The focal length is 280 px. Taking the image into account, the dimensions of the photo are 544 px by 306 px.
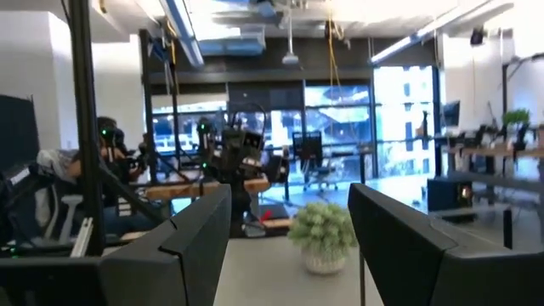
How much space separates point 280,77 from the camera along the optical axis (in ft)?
13.553

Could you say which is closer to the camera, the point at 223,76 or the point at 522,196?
the point at 522,196

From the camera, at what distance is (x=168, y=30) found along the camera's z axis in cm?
355.5

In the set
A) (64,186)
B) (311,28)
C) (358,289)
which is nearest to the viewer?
(358,289)

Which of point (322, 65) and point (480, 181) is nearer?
point (480, 181)

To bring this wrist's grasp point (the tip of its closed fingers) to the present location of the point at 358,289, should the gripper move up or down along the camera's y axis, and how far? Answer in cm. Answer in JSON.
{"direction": "down", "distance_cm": 22.9}

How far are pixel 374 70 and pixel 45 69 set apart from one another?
4.152 metres

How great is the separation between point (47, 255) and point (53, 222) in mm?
1482

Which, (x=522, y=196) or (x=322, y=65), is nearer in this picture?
(x=522, y=196)

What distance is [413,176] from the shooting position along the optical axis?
4.122m

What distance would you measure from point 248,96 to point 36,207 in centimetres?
281.9

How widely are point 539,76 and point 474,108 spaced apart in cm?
71.5

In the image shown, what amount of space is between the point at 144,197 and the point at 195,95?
2554 millimetres

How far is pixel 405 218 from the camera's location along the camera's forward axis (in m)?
0.075

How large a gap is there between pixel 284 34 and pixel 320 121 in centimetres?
138.2

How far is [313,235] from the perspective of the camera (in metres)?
0.536

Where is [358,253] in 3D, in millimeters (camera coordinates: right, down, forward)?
(205, 234, 634)

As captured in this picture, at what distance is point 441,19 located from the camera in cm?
365.2

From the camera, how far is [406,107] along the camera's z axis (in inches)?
164.04

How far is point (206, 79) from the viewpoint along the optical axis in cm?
400.3

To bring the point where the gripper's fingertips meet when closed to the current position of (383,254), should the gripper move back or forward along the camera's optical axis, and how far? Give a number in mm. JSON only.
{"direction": "back", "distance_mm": 28}

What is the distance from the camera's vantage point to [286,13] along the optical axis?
11.561 ft

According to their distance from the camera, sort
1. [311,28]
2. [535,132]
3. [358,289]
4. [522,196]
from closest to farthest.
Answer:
[358,289] → [535,132] → [522,196] → [311,28]

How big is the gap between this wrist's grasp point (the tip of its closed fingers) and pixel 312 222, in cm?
45.7

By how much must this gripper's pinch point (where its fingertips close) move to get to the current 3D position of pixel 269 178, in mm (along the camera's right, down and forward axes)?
(-8, 40, 486)

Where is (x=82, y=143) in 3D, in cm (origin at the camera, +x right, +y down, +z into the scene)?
(-44.6, -2.0, 66.0)

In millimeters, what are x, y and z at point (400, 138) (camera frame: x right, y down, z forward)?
(1986, -200, 4166)
